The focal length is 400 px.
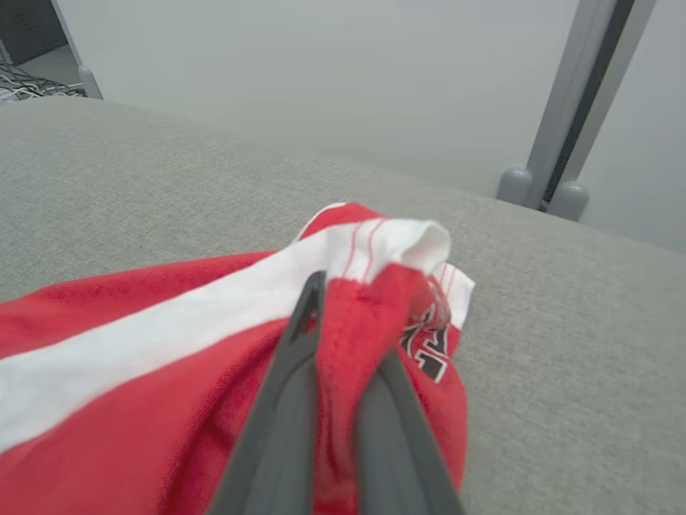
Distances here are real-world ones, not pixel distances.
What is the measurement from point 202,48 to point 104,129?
395 millimetres

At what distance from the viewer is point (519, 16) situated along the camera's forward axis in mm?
439

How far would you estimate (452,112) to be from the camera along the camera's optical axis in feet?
1.779

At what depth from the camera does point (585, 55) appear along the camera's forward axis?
1.422 feet

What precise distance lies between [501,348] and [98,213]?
267mm

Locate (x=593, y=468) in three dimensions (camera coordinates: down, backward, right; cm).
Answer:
(8.0, -14.7, 9.5)

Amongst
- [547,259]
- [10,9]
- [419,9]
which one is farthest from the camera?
[10,9]

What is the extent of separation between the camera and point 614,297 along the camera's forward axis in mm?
218

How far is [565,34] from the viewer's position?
428 mm

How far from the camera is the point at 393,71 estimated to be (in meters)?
0.550

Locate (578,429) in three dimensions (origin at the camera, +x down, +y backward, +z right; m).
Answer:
(0.069, -0.158, 0.095)

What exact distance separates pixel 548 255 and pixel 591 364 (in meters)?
0.083

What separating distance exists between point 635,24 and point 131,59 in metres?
0.867

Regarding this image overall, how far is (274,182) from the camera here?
306 mm

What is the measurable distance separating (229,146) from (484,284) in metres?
0.260

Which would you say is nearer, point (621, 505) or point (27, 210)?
point (621, 505)

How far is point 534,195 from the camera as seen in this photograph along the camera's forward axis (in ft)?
1.826

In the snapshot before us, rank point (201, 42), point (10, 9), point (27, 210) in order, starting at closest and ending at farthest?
1. point (27, 210)
2. point (201, 42)
3. point (10, 9)

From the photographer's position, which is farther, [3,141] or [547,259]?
[3,141]

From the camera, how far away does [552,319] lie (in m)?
0.202

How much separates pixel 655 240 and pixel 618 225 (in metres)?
0.048

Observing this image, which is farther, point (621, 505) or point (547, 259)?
point (547, 259)

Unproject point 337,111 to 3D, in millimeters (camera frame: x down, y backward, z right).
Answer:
(-233, -636, -10)
